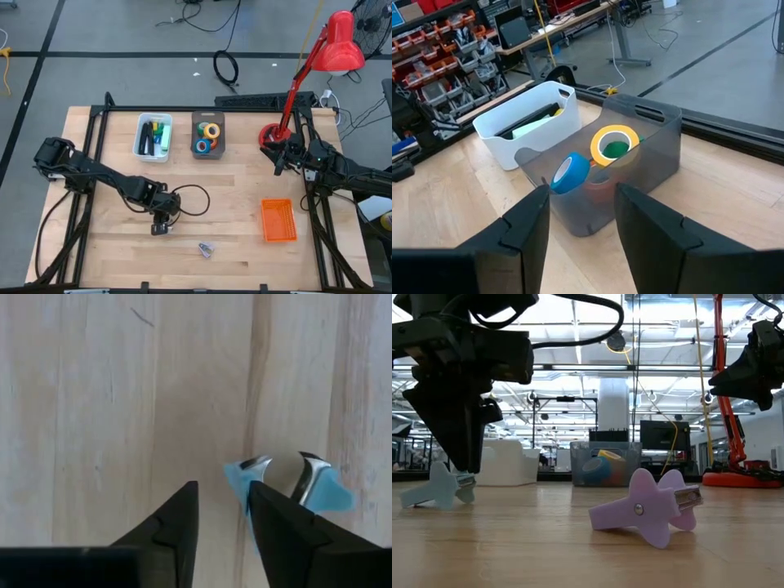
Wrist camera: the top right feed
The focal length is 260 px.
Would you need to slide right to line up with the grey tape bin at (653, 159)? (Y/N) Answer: Y
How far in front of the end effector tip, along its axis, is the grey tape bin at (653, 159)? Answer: 20cm in the pointing direction.
